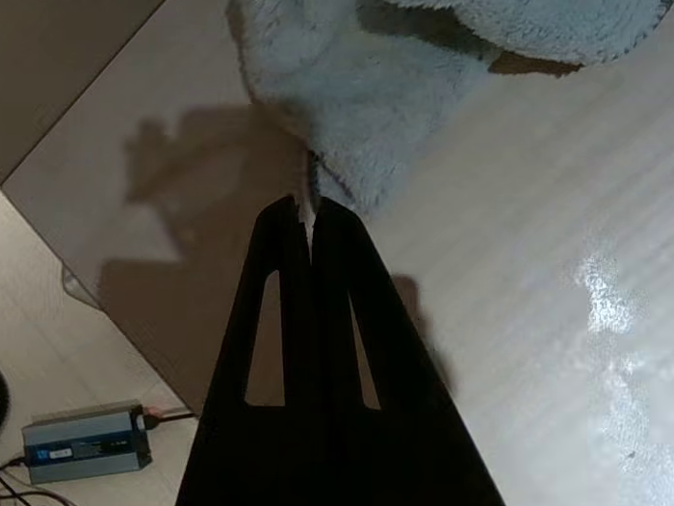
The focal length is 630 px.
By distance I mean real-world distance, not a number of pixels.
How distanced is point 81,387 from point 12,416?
145 mm

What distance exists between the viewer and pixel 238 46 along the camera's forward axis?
0.243m

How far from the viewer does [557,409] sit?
0.751 feet

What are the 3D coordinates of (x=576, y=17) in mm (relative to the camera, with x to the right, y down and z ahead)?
(68, -68, 190)

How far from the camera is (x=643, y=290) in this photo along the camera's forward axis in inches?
8.93

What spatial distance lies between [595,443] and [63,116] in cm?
24.0

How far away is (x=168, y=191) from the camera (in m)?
0.246

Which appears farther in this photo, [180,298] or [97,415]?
[97,415]

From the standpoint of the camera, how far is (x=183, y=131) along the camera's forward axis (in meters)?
0.245

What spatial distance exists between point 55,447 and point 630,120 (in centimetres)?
101.0

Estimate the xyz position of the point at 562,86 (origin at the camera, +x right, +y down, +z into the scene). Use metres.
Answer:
(0.078, -0.059, 0.231)

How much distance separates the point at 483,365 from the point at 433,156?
7.7 cm

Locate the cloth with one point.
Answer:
(401,5)

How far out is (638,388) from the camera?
0.742ft

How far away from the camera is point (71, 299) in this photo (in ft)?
3.228

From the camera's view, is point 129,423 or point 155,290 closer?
point 155,290

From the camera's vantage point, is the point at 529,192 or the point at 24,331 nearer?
the point at 529,192

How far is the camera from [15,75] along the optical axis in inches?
8.43
